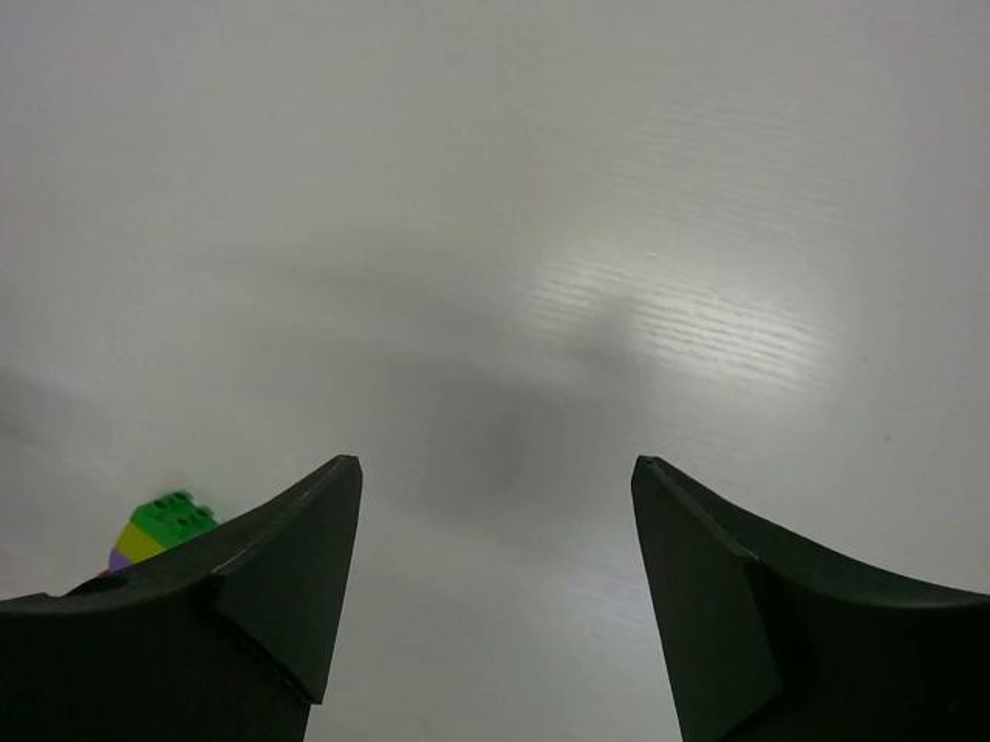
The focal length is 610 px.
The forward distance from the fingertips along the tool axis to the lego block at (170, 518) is 81 millimetres.
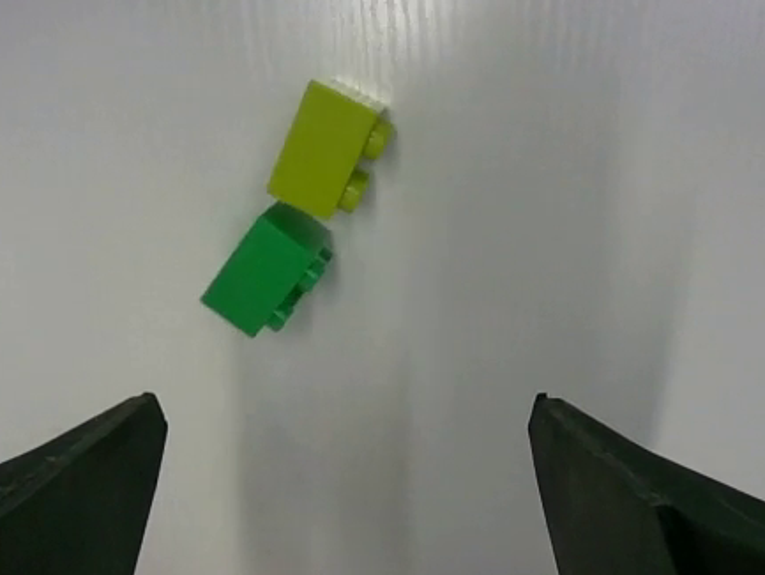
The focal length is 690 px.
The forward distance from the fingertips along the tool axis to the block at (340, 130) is 73 millimetres.
